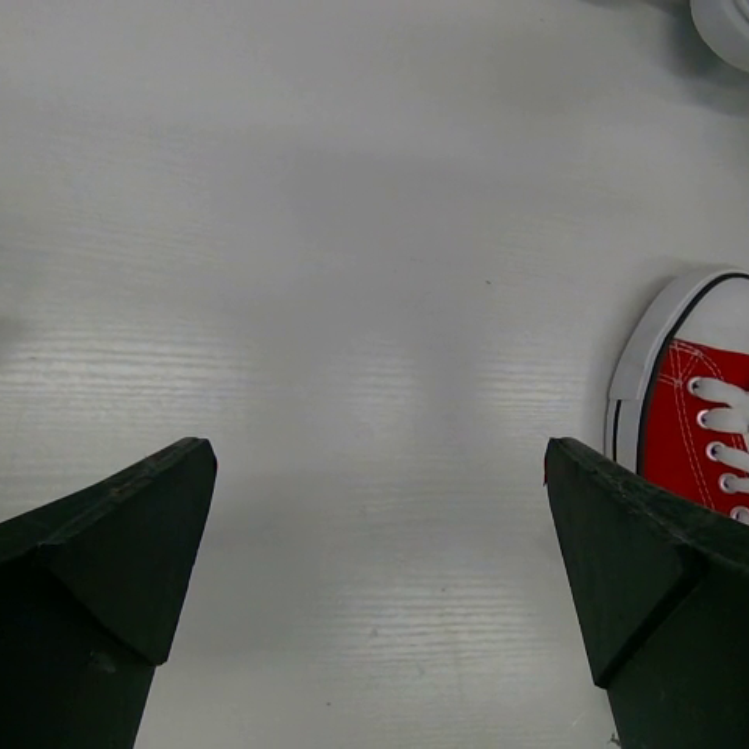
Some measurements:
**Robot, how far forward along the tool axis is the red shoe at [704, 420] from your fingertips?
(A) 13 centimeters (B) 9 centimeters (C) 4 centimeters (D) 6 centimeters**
(B) 9 centimeters

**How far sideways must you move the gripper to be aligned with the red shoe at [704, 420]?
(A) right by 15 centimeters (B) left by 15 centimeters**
(A) right by 15 centimeters

